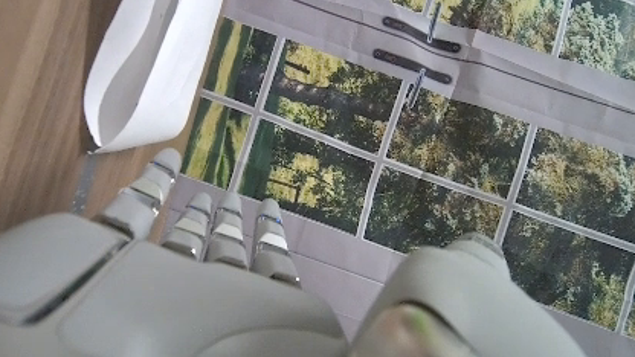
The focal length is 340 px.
The scene depth at the spot at pixel (501, 228) is 0.54 meters.
The scene depth at the spot at pixel (515, 254) is 0.54 meters.
The scene depth at the spot at pixel (67, 179) is 0.19 meters.
The scene depth at the spot at pixel (338, 67) is 0.53 meters.
The scene depth at the spot at pixel (602, 299) is 0.55 meters.
The scene depth at the spot at pixel (161, 125) is 0.24 meters.
In this image, the depth of the spot at pixel (483, 215) is roughly 0.54 meters.
The direct distance between the spot at pixel (67, 179) and the spot at pixel (483, 215) works out to 0.54 meters.
